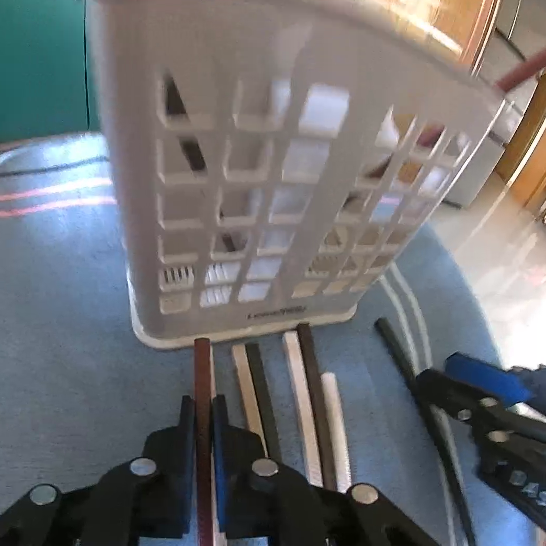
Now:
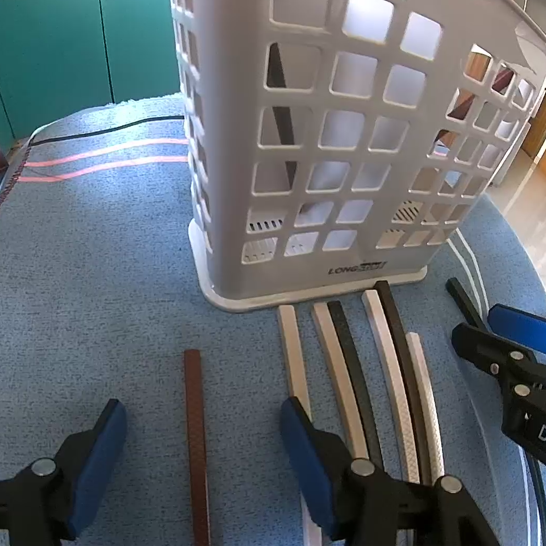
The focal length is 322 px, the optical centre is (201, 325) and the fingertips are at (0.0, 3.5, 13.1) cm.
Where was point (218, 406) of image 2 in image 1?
[137, 433]
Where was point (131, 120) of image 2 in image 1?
[85, 157]
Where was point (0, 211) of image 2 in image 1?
out of view
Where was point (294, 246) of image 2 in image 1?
[208, 298]
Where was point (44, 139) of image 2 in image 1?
[5, 172]
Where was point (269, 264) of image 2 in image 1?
[187, 313]
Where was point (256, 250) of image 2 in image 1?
[172, 302]
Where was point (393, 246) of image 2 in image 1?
[311, 294]
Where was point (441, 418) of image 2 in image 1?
[353, 452]
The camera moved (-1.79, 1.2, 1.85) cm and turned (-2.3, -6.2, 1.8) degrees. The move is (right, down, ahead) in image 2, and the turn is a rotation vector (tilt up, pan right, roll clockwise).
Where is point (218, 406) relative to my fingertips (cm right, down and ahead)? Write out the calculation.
In image 1: (137, 433)
Lens distortion: too large to triangulate
Depth ≈ 11.9 cm
Right of the camera = (x - centre x) · depth / focal length = (218 - 201) · 11.9 / 322 = 0.6 cm
Down from the camera = (y - centre y) · depth / focal length = (406 - 325) · 11.9 / 322 = 3.0 cm
From the fingertips = (right, down, depth) - fingertips = (0.6, 3.0, 11.9) - (0.0, 3.5, 13.1) = (0.6, -0.5, -1.2) cm
Is that point where the fingertips would close? yes
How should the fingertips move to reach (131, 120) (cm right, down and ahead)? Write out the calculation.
In image 1: (85, 157)
Lens distortion: too large to triangulate
Depth ≈ 17.9 cm
Right of the camera ≈ -4.7 cm
Down from the camera ≈ -13.7 cm
From the fingertips = (right, down, depth) - fingertips = (-4.7, -13.7, 17.9) - (0.0, 3.5, 13.1) = (-4.7, -17.2, 4.8) cm
Is that point where the fingertips would close? no
